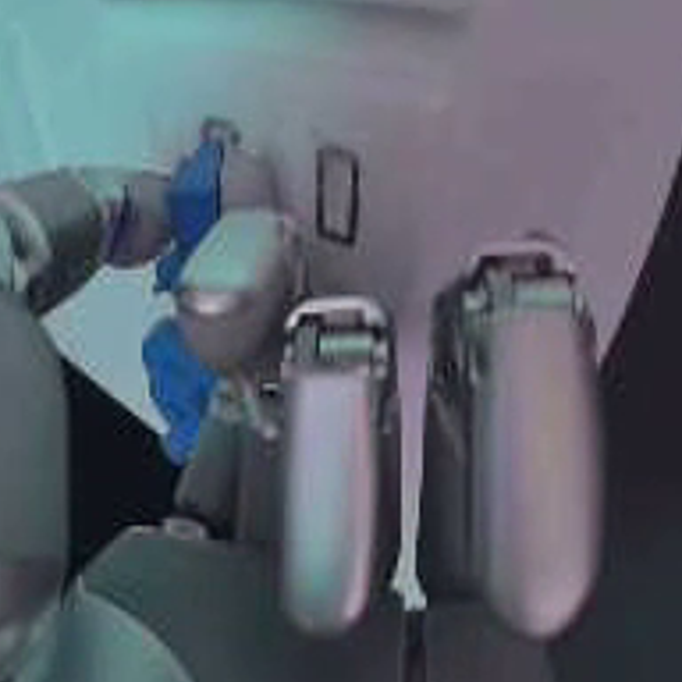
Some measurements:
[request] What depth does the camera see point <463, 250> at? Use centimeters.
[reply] 12.6
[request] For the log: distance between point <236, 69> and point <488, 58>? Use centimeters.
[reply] 6.6
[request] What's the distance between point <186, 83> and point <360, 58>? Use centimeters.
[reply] 5.6
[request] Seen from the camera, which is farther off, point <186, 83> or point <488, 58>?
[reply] point <186, 83>
